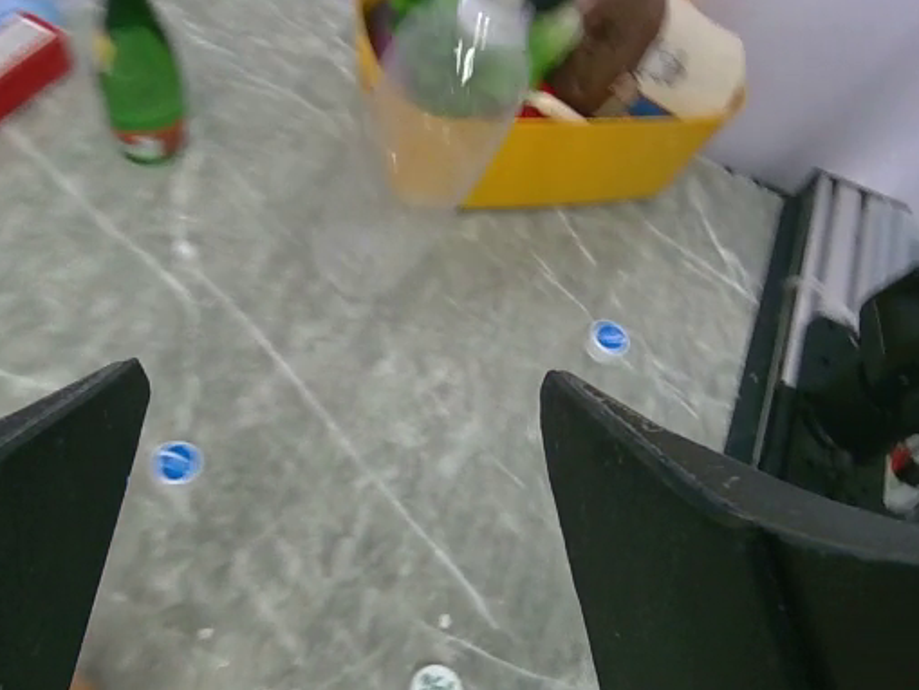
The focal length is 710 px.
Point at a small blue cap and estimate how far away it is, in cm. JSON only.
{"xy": [176, 459], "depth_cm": 46.0}
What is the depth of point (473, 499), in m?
0.475
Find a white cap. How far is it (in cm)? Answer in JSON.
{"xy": [436, 685], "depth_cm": 39.9}
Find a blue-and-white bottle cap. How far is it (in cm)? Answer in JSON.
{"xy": [609, 342], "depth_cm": 55.4}
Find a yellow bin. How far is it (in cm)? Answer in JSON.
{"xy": [553, 161], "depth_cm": 56.1}
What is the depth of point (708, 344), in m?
0.572
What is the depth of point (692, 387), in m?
0.546
